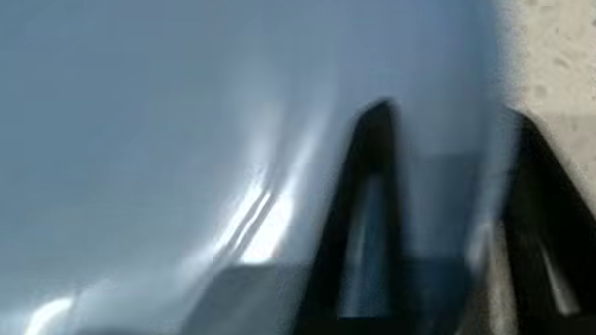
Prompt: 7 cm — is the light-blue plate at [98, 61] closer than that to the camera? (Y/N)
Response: N

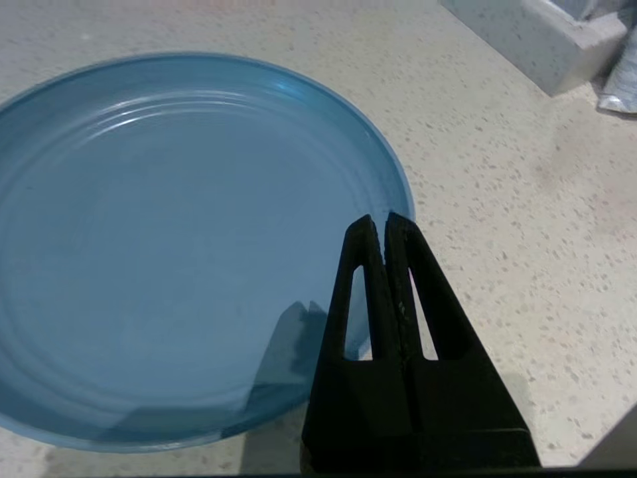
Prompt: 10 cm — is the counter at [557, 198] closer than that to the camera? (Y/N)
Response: N

